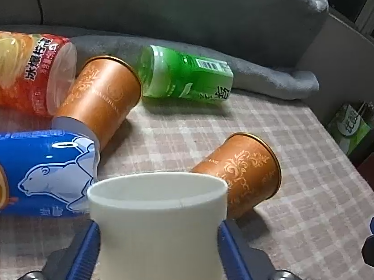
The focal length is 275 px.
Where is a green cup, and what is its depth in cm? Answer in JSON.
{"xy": [187, 77], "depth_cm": 31.7}
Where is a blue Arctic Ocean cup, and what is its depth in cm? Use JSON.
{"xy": [13, 170], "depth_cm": 15.5}
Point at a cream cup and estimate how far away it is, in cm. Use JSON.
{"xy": [160, 260], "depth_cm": 10.9}
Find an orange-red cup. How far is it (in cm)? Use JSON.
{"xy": [22, 72], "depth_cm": 21.1}
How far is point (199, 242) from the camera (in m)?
0.11
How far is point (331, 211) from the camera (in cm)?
29.7
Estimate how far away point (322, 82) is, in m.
0.56
